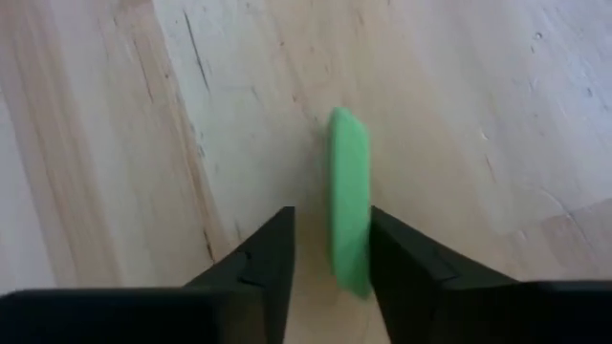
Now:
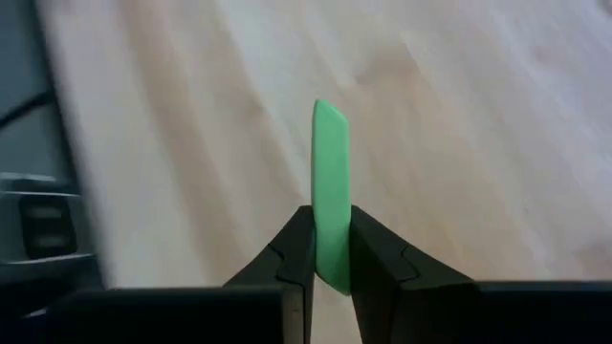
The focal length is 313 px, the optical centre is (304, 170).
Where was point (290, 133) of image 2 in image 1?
[187, 37]
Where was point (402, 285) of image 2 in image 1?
on the gripper
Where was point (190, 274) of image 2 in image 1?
[20, 230]
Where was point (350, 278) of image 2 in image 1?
on the gripper
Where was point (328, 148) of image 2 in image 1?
moved
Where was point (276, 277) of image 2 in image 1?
on the gripper
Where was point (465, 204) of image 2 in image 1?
[415, 155]
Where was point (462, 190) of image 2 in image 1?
[414, 135]
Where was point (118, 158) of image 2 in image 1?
out of view
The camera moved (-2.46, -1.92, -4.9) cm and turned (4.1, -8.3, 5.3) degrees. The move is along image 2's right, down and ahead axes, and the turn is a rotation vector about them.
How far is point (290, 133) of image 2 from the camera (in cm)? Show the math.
In image 1: (187, 37)
Lens distortion: small
Without the rotation = (187, 37) rotated by (-4.1, 8.3, -5.3) degrees = (229, 76)
Disparity in x = 229 - 290 = -61 px
Pixels from centre = 229 - 304 = -75 px
Depth = (focal length * move right - pixels from centre * move ahead) / disparity = (313 * (-2.46) - (-75) * (-4.9)) / (-61) = (-769.98 - 367.5) / (-61) = -1137.48 / (-61) = 18.6 cm
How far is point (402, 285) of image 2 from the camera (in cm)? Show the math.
In image 1: it moves with the camera, so can't triangulate
Depth by eye ~ 5.8 cm
